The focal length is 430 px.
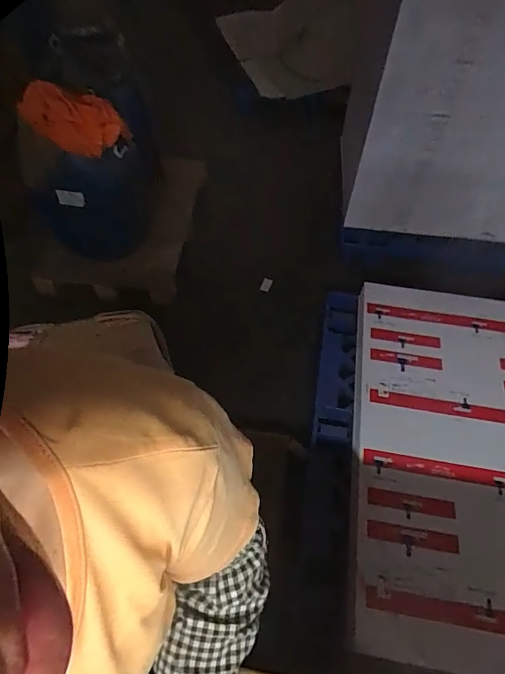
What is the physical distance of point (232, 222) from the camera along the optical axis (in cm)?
191.0

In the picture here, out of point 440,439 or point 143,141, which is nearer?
point 440,439

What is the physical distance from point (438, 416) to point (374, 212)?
852 millimetres

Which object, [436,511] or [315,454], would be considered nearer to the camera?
[436,511]

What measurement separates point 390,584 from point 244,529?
0.971 metres

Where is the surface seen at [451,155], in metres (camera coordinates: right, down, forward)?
(0.685, -0.626, 1.487)

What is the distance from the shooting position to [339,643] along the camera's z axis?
0.959 metres

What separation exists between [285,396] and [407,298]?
0.560 m

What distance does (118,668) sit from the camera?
0.833ft

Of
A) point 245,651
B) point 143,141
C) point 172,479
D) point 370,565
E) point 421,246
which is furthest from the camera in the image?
point 421,246

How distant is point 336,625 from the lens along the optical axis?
982 mm

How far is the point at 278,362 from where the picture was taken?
1.708 metres

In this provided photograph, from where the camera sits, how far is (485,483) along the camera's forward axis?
122.9 centimetres

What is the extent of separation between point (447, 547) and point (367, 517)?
0.714 ft

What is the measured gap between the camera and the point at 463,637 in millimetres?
1035

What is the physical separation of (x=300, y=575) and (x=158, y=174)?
4.429 feet

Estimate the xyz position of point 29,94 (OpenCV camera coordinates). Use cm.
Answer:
(-58.8, -63.9, 113.7)

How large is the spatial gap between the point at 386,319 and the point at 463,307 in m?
0.274

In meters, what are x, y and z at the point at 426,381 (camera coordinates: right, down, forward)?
(0.559, 0.142, 1.387)

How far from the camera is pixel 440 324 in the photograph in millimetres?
1499

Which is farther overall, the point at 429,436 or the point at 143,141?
the point at 143,141

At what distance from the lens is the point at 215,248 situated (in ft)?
6.081

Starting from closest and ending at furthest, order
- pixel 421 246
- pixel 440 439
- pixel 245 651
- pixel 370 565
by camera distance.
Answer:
pixel 245 651 → pixel 370 565 → pixel 440 439 → pixel 421 246
